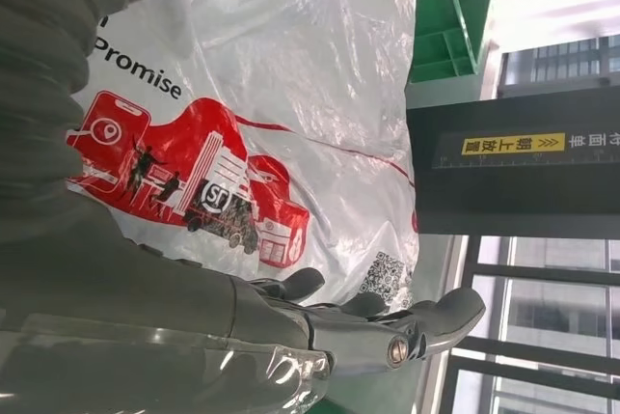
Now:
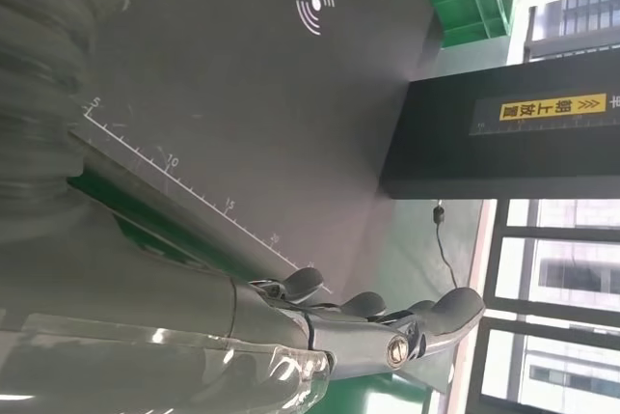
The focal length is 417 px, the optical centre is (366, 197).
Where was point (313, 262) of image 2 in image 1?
hidden
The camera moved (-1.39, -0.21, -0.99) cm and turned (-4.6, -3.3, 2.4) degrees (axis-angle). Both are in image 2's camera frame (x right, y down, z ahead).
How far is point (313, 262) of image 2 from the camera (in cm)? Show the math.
Match in image 1: hidden, so can't triangulate
Estimated depth ≈ 32.9 cm
